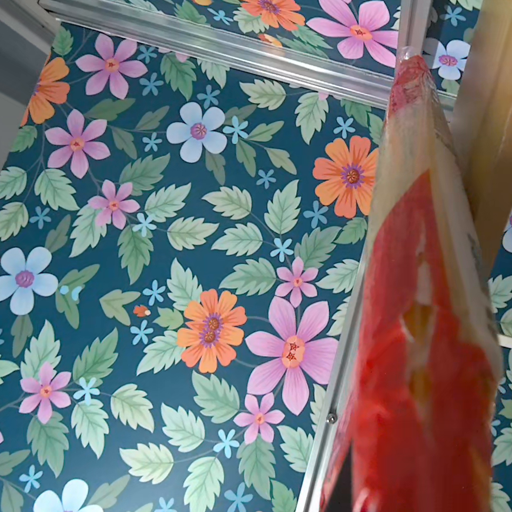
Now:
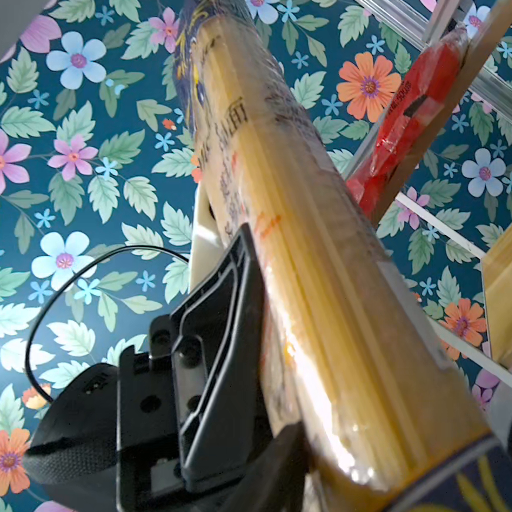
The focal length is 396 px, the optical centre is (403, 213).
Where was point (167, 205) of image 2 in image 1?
[164, 407]
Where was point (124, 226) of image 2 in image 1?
[123, 452]
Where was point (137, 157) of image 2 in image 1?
[116, 364]
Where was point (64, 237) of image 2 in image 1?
[59, 492]
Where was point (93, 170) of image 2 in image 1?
[71, 398]
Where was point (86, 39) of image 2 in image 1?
[27, 252]
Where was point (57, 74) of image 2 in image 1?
[6, 303]
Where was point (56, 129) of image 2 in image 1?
[19, 367]
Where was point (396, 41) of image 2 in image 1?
[365, 113]
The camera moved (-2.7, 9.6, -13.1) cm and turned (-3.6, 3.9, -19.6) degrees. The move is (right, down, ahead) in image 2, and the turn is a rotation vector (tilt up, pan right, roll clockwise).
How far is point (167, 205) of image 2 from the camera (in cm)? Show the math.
Match in image 1: (164, 407)
Lens distortion: small, but non-square pixels can throw off triangulation
Depth by eye: about 65.0 cm
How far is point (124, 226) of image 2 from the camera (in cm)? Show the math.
Match in image 1: (123, 452)
Lens distortion: small, but non-square pixels can throw off triangulation
Depth by eye: about 63.6 cm
